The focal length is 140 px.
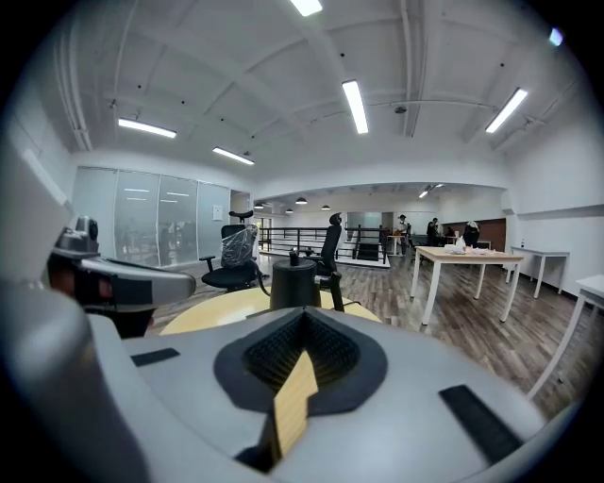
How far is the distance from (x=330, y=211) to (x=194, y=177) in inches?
187.80

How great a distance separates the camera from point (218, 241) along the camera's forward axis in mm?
4282

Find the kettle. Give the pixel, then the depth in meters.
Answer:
(293, 284), 0.298 meters

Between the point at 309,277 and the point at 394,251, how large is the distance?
5443mm

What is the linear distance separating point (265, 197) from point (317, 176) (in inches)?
83.82

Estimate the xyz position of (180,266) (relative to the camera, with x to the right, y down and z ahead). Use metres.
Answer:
(-3.420, 0.774, 3.196)

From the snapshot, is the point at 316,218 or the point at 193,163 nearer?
the point at 193,163

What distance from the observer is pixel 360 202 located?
4.993m

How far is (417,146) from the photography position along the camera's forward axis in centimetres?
264.9

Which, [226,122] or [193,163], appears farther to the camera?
[193,163]

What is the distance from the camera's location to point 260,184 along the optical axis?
17.081 feet

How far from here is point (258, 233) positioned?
1834 mm

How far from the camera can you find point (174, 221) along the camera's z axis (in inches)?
120.69

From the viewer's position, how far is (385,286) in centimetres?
221.7

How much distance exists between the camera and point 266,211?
18.808 feet

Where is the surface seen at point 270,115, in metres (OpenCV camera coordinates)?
(-0.821, -3.029, 2.804)

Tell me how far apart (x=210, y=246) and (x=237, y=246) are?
3.071 m

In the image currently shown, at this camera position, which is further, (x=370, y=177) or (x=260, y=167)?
(x=260, y=167)
